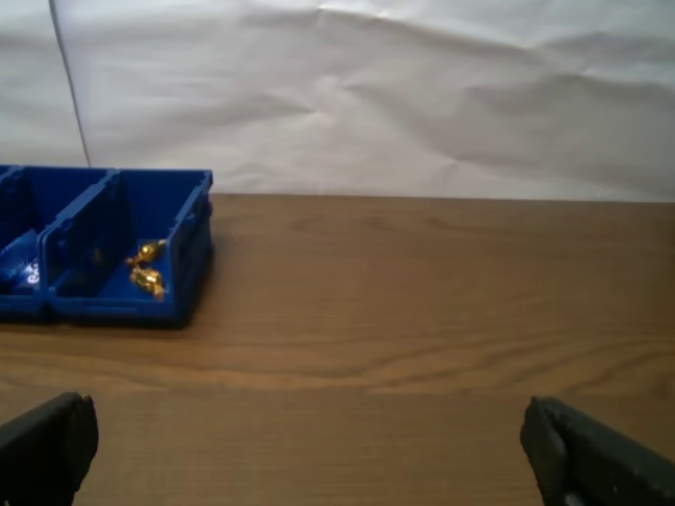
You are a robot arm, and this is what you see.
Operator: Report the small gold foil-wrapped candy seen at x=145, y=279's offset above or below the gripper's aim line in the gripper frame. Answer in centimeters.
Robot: 14.3cm down
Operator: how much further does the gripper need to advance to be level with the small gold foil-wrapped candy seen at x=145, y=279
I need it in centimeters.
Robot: about 28.5cm
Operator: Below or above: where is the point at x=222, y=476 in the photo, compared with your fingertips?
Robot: below
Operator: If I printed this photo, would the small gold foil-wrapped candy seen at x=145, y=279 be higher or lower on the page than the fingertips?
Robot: higher
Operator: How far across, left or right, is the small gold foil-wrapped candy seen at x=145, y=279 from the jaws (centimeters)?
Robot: 16.0cm to the left
